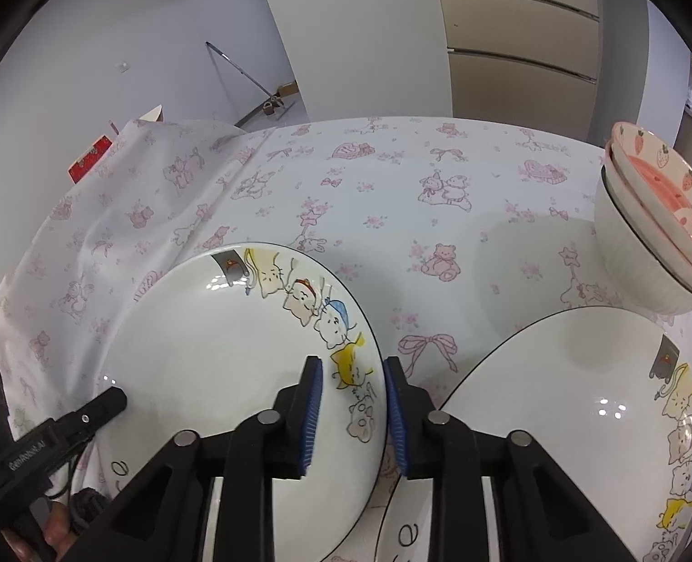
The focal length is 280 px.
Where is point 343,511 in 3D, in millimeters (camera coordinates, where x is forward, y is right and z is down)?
(88, -1, 97)

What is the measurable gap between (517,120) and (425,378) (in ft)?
3.249

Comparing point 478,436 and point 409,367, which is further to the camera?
point 409,367

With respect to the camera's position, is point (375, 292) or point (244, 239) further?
point (244, 239)

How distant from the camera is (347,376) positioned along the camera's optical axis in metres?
0.127

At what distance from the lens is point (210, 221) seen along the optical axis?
0.828 ft

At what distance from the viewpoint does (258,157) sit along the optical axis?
310 mm

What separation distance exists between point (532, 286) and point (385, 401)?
4.55 inches

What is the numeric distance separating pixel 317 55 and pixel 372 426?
1.691 m

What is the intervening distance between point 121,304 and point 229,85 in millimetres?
2892

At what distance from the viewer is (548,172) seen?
0.196m

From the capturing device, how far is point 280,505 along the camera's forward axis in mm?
99

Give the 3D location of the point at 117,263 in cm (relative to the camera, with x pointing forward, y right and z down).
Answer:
(20.8, -22.7, -2.0)

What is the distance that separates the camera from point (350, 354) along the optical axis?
0.127 m

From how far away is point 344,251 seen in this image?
18.9 centimetres

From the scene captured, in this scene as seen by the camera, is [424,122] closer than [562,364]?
No

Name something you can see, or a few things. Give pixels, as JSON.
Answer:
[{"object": "pink strawberry bowl", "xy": [666, 189]}, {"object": "white bowl", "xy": [630, 243]}]

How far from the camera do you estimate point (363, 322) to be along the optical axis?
0.122 meters
